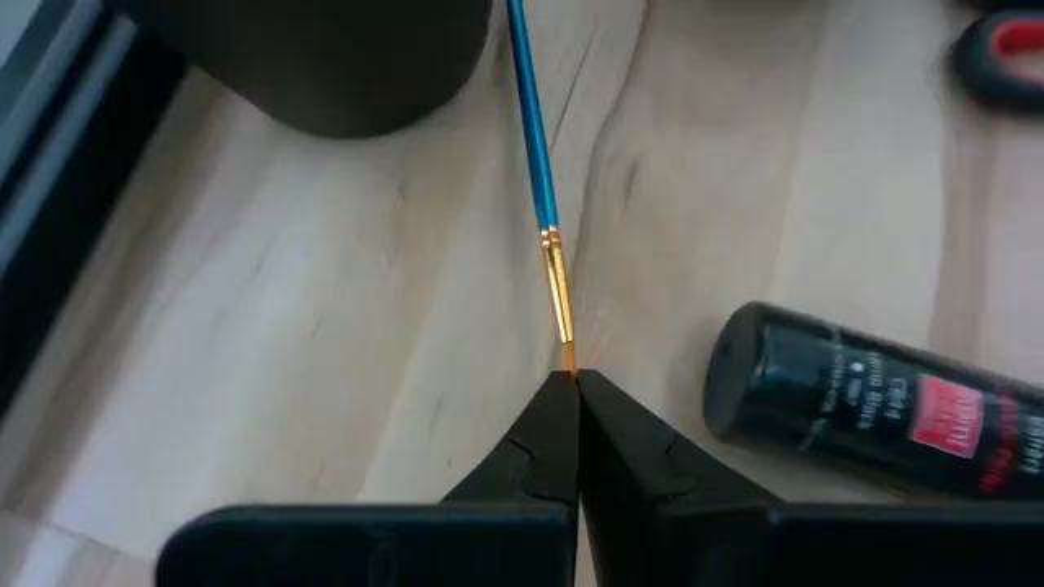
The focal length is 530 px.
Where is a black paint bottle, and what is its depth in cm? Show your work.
Location: (873, 408)
Edges: (867, 466), (897, 344)
Size in pixels = √((897 - 867)² + (466 - 344)²) = 126 px
Physical size ≈ 2.6 cm
Distance = focal length × physical size / size in pixels = 530 × 2.6 / 126 = 10.9 cm
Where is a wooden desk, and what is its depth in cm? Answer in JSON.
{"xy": [294, 326], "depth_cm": 14.2}
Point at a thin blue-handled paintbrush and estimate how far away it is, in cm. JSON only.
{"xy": [529, 121], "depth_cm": 14.6}
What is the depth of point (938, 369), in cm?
10.8
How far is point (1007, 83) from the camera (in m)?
0.148
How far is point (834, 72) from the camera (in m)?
0.157
